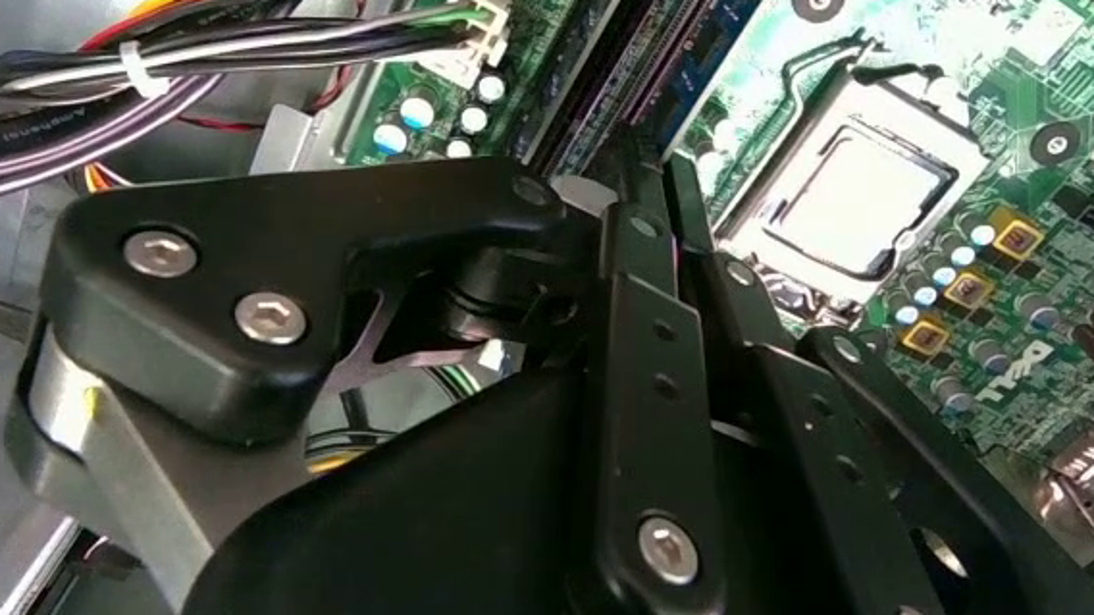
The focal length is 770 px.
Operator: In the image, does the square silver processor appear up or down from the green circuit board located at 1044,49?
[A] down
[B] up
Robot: A
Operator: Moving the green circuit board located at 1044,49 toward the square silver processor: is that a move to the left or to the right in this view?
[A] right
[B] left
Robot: B
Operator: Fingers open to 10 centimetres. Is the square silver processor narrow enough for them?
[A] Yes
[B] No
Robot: A
